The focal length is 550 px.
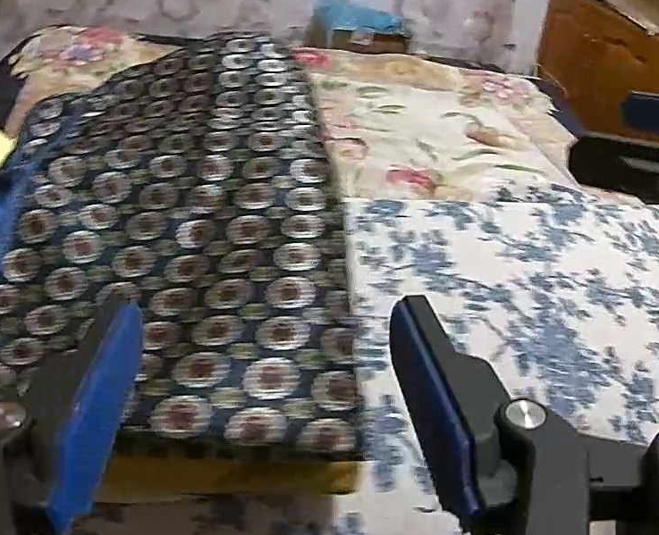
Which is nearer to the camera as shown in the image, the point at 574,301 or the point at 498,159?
the point at 574,301

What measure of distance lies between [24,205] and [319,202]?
13.7 centimetres

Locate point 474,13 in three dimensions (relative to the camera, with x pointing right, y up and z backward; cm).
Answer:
(62.0, 101.2, -203.7)

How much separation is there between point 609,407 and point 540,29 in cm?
232.0

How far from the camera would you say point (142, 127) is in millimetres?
285

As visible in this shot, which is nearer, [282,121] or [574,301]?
[282,121]

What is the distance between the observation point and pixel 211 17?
1.899 meters

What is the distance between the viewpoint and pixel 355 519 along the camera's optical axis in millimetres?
224

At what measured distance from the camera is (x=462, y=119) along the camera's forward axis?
1.263 metres

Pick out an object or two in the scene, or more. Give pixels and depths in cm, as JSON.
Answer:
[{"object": "bed", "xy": [543, 314], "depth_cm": 35.1}]

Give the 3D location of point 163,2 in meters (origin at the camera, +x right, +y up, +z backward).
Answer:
(-0.619, 0.986, -1.825)

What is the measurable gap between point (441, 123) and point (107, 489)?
1.164 metres

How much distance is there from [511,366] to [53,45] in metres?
1.279

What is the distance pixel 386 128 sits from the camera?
3.803ft

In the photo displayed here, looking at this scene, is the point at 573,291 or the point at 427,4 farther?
the point at 427,4

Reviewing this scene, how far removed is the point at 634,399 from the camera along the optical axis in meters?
0.299

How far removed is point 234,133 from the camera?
10.94 inches

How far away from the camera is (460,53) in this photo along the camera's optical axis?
213.4 cm
